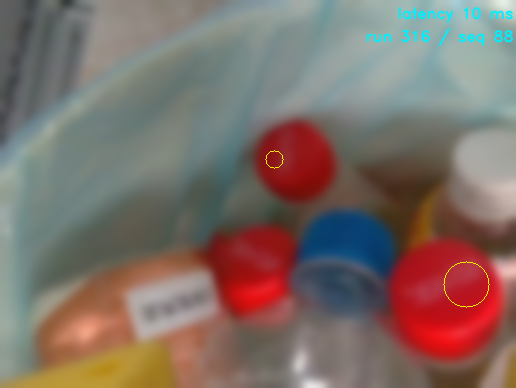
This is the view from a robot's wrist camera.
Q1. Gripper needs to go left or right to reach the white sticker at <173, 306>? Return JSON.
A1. {"answer": "left"}

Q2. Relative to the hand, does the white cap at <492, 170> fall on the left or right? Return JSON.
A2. {"answer": "right"}

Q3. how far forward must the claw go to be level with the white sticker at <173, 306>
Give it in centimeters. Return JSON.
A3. {"answer_cm": 4}

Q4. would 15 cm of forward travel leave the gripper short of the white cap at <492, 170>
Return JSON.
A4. {"answer": false}

